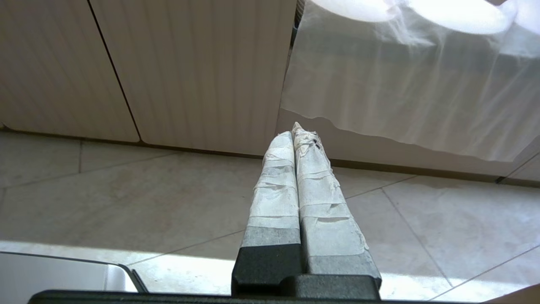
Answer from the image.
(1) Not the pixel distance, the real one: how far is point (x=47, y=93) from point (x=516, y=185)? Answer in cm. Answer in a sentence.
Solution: From point (x=47, y=93) to point (x=516, y=185) it is 157.0 cm.
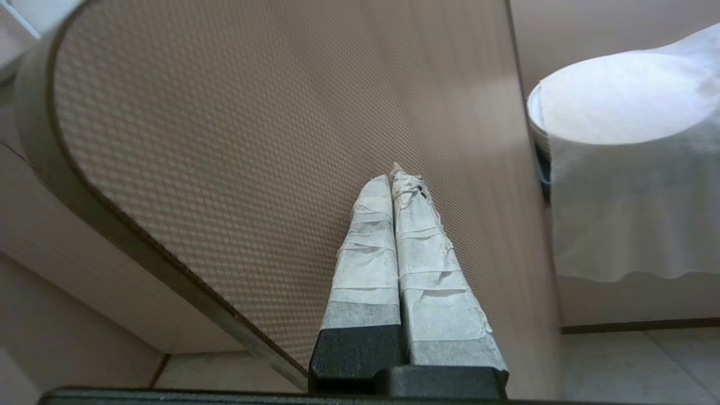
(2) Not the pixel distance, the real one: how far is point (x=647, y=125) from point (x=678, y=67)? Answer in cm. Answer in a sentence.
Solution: From point (x=647, y=125) to point (x=678, y=67) it is 15.0 cm.
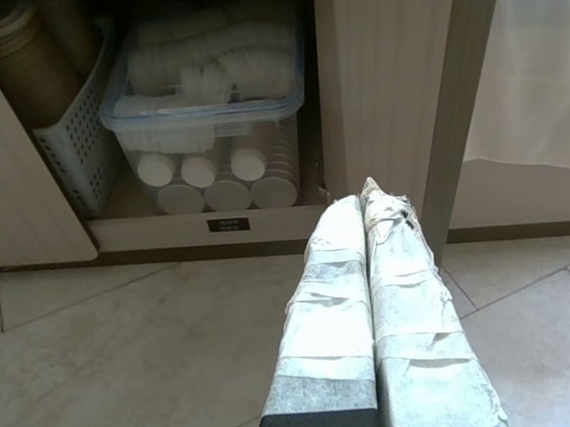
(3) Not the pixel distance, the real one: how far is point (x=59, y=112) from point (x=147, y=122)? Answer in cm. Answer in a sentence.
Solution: From point (x=59, y=112) to point (x=147, y=122) it is 19.0 cm.
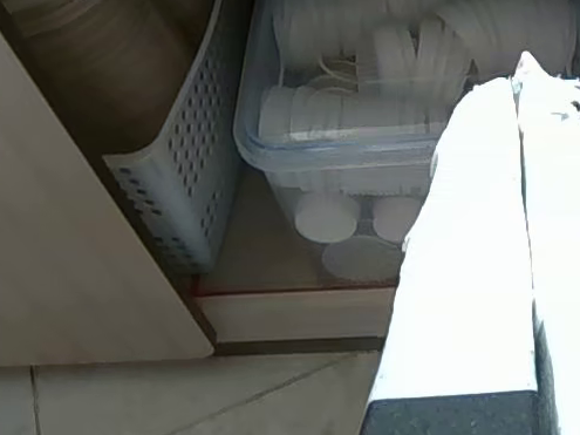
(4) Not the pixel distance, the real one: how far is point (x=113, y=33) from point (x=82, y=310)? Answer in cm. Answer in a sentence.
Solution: From point (x=113, y=33) to point (x=82, y=310) it is 24.9 cm.
